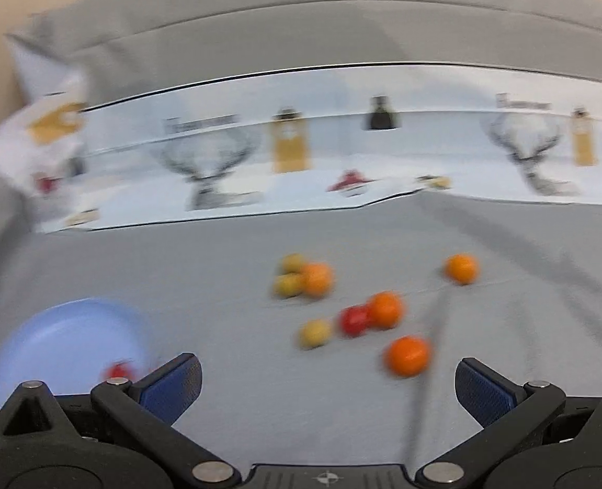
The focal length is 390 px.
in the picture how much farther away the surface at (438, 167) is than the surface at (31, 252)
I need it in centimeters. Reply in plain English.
I'd say 13.4 cm.

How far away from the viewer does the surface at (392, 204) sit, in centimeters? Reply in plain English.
I'd say 58.2 cm.

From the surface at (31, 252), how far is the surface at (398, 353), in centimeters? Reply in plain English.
Somewhere around 57.4 cm.

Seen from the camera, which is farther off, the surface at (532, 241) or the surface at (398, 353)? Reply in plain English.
The surface at (532, 241) is more distant.

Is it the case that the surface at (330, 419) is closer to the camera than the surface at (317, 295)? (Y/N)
Y

